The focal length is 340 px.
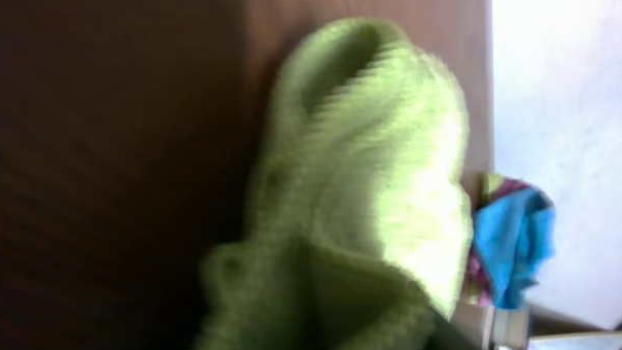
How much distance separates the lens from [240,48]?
0.303 feet

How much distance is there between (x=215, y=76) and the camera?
0.284 ft

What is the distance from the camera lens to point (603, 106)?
0.481 metres

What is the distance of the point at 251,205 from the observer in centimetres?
9.9

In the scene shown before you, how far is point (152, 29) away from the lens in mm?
72

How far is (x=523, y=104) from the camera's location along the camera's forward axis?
52.1 cm

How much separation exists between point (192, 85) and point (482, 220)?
0.499 meters

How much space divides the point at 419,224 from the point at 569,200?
2.419ft

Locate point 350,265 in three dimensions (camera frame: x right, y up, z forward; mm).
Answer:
(9, -20, 75)

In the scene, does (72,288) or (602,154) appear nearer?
(72,288)

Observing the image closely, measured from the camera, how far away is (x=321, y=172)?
88mm

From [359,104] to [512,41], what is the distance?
0.463 meters

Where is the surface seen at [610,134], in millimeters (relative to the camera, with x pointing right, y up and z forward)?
(466, 63, 517)

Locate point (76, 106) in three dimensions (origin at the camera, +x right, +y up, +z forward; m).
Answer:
(-0.044, 0.013, 0.062)

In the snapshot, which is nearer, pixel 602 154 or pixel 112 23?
pixel 112 23

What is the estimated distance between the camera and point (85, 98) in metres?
0.063

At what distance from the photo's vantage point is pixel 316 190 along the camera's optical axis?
0.284ft

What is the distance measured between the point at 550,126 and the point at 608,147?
0.099 metres

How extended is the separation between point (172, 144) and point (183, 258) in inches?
1.16

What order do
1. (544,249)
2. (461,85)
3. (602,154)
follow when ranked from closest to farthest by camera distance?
(461,85) < (544,249) < (602,154)

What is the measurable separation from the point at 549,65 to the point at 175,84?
1.765ft

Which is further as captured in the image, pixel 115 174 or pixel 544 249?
pixel 544 249

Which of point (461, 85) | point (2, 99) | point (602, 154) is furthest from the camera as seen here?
point (602, 154)
